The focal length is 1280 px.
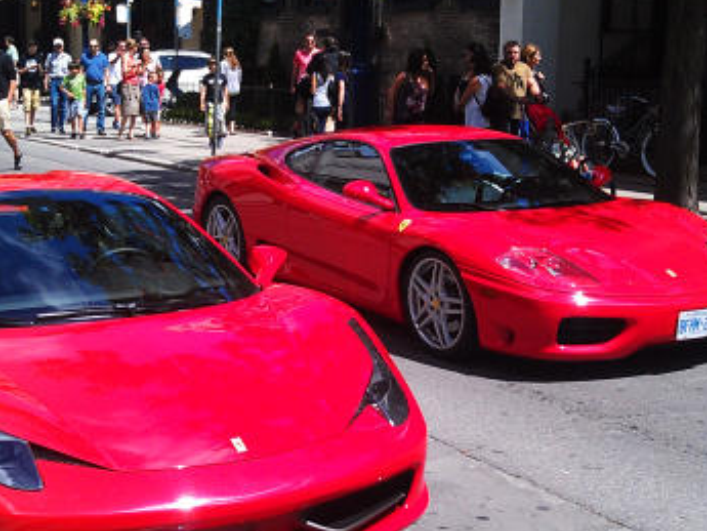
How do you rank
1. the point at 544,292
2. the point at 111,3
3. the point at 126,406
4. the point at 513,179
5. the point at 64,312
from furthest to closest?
the point at 111,3 > the point at 513,179 > the point at 544,292 > the point at 64,312 > the point at 126,406

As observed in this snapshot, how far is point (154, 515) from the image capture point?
3663 mm

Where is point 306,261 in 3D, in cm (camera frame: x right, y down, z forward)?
(-33, -3, 899)

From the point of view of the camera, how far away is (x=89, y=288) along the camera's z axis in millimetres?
4904

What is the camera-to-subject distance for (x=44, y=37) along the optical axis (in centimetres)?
4696

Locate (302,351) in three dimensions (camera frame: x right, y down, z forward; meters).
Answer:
(-0.18, 0.31, 4.57)

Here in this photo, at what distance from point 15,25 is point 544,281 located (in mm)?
45470

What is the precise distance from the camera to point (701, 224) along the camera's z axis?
27.5 ft

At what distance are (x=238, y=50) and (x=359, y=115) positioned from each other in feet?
24.8

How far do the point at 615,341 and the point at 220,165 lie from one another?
4.09 m

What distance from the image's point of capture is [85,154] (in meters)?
22.5

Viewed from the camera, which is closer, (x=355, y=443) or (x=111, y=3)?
(x=355, y=443)

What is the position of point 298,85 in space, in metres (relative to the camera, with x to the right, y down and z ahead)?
(-0.89, -2.89, 20.53)

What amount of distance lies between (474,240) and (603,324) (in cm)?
94

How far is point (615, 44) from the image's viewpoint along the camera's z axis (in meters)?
22.0

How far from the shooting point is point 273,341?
460 centimetres

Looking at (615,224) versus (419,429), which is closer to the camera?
(419,429)

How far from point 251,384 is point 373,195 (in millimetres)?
4079

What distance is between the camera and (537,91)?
1614 centimetres

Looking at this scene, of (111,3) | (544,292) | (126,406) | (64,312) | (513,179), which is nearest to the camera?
(126,406)

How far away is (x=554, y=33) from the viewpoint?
21415mm

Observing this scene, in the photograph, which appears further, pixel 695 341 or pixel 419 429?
pixel 695 341

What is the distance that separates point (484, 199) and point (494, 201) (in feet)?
0.23
